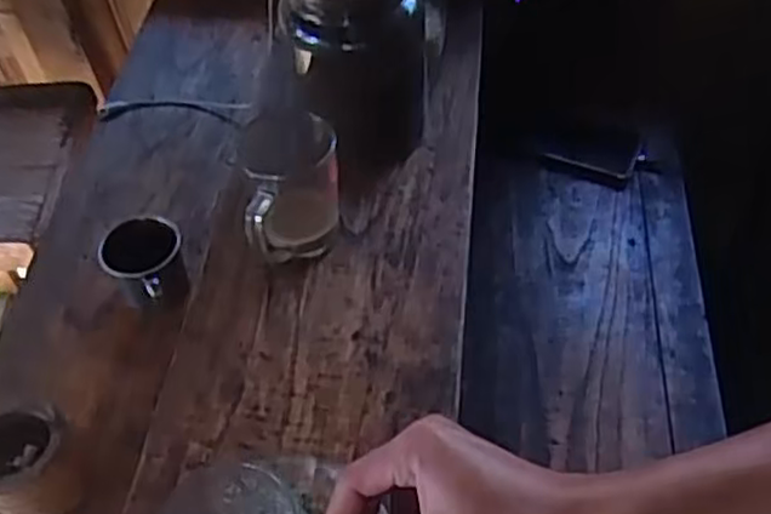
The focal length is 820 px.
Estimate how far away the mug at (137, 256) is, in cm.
77.3
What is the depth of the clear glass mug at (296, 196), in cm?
57.6
